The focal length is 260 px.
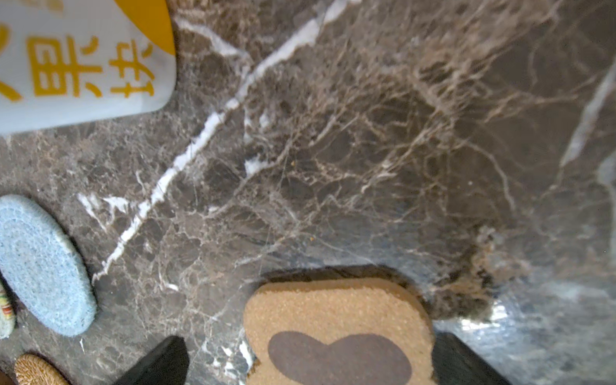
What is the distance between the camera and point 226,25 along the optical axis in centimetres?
10.1

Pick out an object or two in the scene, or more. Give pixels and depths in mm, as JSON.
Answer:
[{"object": "paw coaster", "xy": [340, 332], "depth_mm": 113}]

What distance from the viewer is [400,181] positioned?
0.094 meters

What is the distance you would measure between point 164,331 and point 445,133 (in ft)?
0.636

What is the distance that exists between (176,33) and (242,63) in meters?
0.032

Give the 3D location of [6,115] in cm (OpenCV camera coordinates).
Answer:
(-7.5, -1.8, 6.6)

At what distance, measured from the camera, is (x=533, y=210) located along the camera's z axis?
82mm

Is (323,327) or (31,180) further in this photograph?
(31,180)

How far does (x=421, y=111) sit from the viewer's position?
0.086 meters

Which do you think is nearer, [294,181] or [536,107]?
[536,107]

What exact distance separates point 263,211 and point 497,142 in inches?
3.57

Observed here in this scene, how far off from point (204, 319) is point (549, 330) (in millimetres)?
162

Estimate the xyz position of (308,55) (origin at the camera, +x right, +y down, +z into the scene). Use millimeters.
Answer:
(0, -46, 95)

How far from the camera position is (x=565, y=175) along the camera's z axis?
7.7 centimetres

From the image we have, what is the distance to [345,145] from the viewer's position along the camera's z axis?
0.098m

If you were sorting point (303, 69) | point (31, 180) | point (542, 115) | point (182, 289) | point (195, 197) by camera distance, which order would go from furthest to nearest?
1. point (31, 180)
2. point (182, 289)
3. point (195, 197)
4. point (303, 69)
5. point (542, 115)

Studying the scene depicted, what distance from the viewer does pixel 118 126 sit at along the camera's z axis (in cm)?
13.7

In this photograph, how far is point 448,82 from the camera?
8.2 cm
